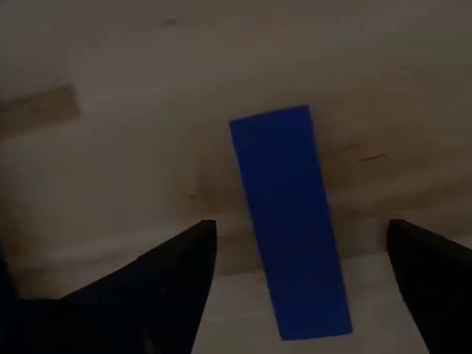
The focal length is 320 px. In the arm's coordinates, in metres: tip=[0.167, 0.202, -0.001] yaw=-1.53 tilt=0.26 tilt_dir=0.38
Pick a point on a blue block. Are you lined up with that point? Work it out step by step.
Blue block: pixel (289, 221)
Going straight down, the gripper lands at: (303, 235)
Offset right in the picture ≈ -0.005 m
Offset up in the picture ≈ 0.005 m
Picture right, in the arm's axes = (cos(yaw), sin(yaw)) = (cos(-1.53), sin(-1.53)) = (0.041, -0.999)
Picture up, in the arm's axes = (-sin(yaw), cos(yaw)) = (0.999, 0.041)
Move = offset right × picture right + offset up × picture up = -0.005 × (0.041, -0.999) + 0.005 × (0.999, 0.041) = (0.005, 0.005) m
New position = tip + move = (0.167, 0.202) + (0.005, 0.005) = (0.172, 0.207) m
Distance to move = √(0.005² + 0.005²) = 0.007 m
Lined up (within 0.02 m)? 0.007 < 0.02, so yes
